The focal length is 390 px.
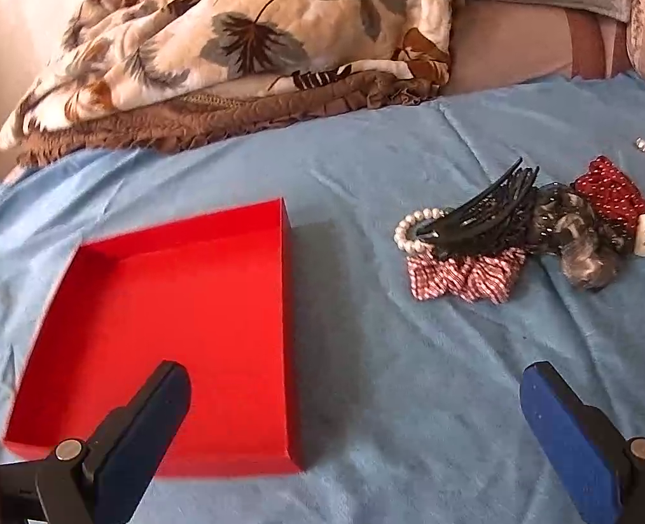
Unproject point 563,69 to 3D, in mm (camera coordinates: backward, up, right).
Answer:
(-540, 346, 427)

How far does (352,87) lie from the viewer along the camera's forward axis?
53.8 centimetres

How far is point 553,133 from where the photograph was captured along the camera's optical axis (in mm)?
415

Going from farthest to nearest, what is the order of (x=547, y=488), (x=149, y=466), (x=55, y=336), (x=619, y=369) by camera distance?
(x=55, y=336)
(x=619, y=369)
(x=547, y=488)
(x=149, y=466)

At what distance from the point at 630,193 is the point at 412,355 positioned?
241 millimetres

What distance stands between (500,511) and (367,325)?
159mm

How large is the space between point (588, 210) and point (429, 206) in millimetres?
154

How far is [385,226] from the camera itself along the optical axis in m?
0.35

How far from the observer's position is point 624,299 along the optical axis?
0.24 metres

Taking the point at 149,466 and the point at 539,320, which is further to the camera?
the point at 539,320

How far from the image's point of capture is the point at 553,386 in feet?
0.27

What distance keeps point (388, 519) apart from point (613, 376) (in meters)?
0.17

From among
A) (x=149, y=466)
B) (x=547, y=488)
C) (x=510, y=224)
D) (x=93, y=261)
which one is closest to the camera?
(x=149, y=466)

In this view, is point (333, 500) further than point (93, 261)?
No

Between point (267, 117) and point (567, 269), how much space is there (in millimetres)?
467

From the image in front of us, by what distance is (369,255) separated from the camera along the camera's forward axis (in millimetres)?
331

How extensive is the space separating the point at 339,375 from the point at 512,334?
0.12 metres

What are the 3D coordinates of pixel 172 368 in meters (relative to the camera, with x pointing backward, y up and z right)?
(-0.102, -0.030, -0.043)

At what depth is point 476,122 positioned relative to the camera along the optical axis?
46.6cm

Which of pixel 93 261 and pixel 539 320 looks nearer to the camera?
pixel 539 320

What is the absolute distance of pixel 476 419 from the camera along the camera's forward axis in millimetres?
208

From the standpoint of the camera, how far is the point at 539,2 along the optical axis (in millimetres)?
471

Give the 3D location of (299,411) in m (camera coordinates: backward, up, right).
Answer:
(-0.238, -0.095, -0.016)
